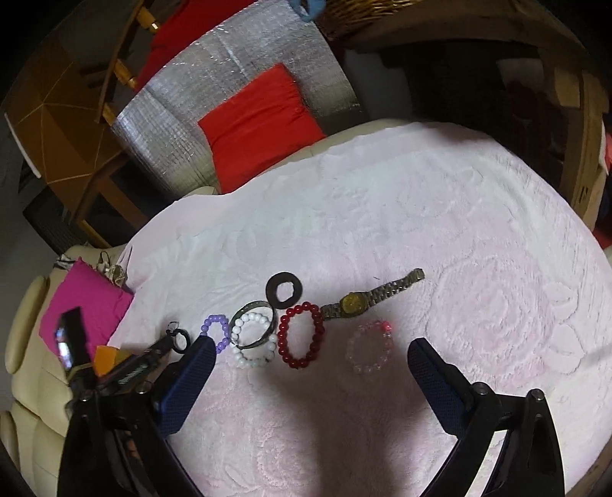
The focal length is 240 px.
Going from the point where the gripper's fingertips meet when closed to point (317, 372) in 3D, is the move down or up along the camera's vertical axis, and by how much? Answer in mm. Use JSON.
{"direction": "down", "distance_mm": 55}

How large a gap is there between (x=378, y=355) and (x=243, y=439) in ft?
0.506

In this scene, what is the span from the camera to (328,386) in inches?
7.17

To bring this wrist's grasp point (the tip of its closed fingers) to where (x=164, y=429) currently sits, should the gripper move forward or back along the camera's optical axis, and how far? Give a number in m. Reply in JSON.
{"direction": "back", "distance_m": 0.076}

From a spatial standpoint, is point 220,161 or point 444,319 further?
point 220,161

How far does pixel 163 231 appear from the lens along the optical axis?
0.637 metres

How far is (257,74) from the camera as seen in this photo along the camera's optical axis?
0.652m

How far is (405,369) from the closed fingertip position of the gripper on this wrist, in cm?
9.1

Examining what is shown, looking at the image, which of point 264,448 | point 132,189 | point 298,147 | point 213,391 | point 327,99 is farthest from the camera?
point 132,189

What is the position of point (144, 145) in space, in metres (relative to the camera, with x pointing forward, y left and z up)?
(0.793, 0.778, 0.583)

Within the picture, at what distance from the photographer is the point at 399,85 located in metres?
0.675

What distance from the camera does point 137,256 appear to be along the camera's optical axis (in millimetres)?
668

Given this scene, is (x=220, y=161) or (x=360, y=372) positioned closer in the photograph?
(x=360, y=372)

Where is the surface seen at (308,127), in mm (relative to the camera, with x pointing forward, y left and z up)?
(661, 3, 457)

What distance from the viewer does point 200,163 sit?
3.041 ft

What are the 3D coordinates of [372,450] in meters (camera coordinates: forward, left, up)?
(0.132, -0.047, -0.134)

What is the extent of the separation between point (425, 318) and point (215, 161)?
33.83 inches

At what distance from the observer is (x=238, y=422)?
19.3cm

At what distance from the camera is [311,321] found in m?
0.232

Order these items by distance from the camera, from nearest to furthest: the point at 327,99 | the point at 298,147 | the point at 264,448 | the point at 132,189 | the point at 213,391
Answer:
the point at 264,448 → the point at 213,391 → the point at 298,147 → the point at 327,99 → the point at 132,189

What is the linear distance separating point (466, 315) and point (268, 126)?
2.511 ft

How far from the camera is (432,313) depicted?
6.98 inches

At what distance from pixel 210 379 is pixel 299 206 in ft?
0.937

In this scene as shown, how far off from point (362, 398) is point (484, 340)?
0.108 meters

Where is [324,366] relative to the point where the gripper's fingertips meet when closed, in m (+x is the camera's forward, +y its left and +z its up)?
(0.067, -0.012, -0.049)

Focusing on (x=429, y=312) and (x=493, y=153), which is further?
(x=493, y=153)

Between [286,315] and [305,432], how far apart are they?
12.4cm
